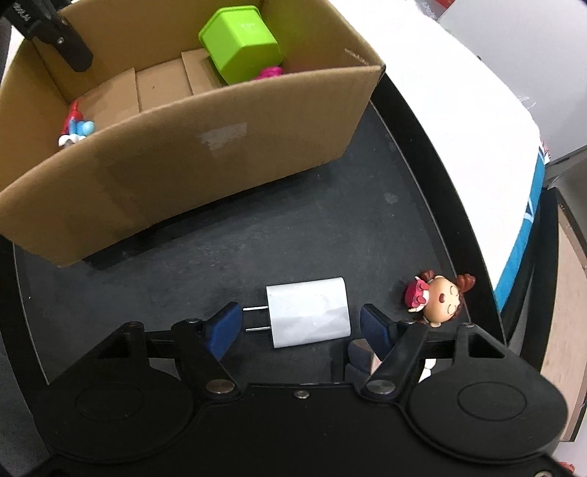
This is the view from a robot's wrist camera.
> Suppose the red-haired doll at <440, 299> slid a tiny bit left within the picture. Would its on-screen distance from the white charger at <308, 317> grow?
no
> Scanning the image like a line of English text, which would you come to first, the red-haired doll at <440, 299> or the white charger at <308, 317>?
the white charger
